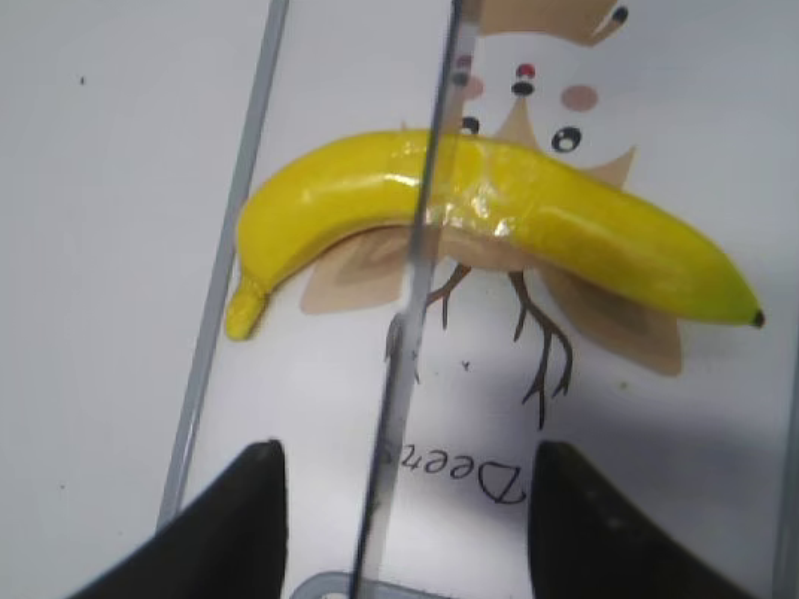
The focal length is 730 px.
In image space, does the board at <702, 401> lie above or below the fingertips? above
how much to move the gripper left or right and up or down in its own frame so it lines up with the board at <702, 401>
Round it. 10 centimetres to the right, 4 centimetres down
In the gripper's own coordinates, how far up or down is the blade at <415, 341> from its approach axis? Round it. 3 centimetres down
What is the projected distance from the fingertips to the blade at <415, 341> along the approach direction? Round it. ~13 centimetres
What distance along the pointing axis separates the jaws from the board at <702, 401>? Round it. ~11 centimetres
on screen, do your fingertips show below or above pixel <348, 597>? above
